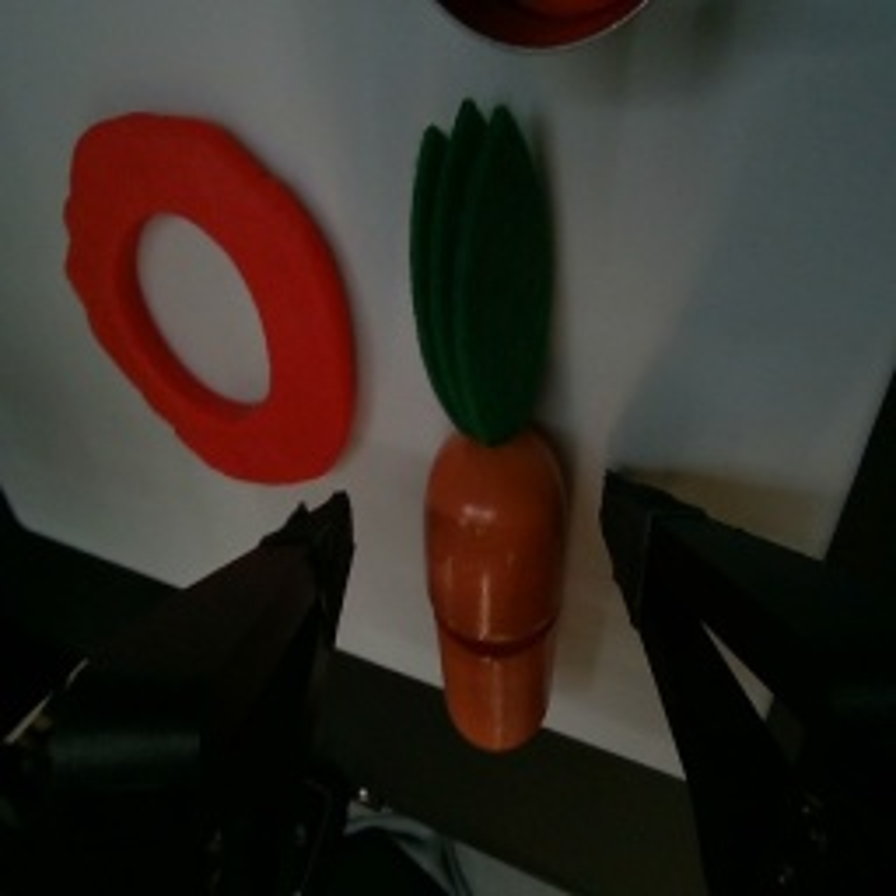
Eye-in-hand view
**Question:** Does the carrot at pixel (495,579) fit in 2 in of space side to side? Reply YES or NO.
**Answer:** YES

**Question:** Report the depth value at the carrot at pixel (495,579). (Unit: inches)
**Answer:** 5.4

